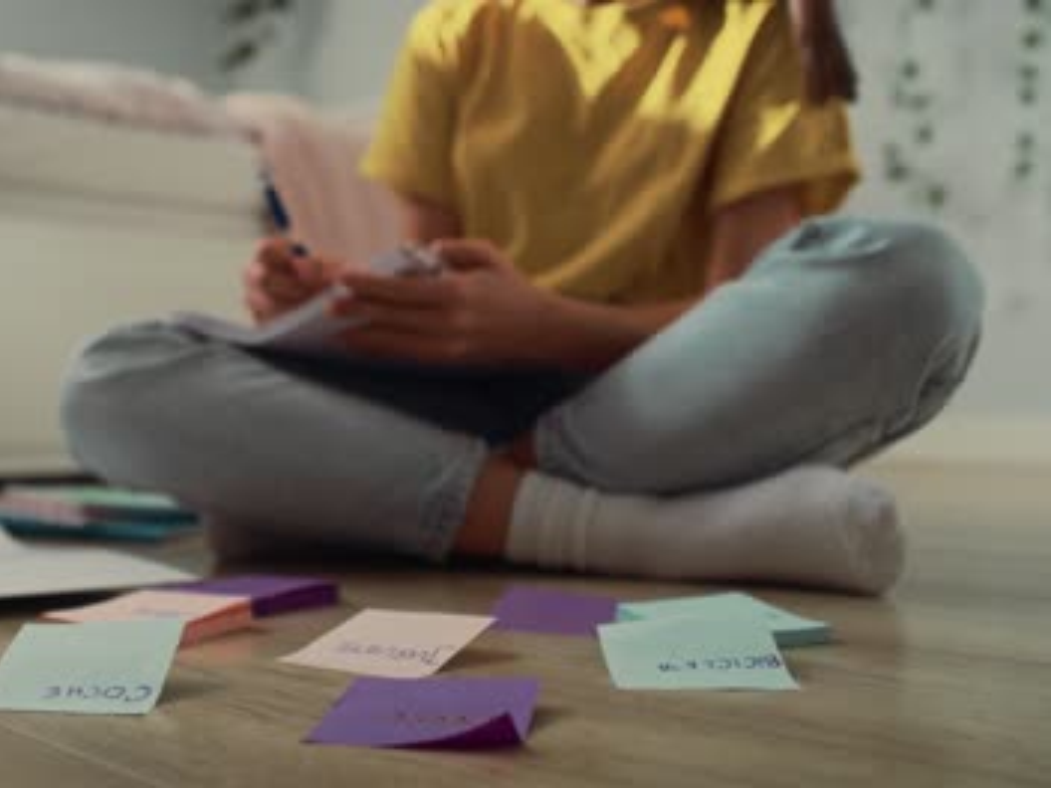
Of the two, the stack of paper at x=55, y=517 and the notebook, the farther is the stack of paper.
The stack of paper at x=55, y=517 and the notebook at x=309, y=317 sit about 28.8cm from each other.
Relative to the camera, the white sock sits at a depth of 104.7cm.
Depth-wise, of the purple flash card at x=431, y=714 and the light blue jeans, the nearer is the purple flash card.
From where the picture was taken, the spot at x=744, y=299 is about 106.1cm away.
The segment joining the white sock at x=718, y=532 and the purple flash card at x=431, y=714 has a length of 32.8cm.
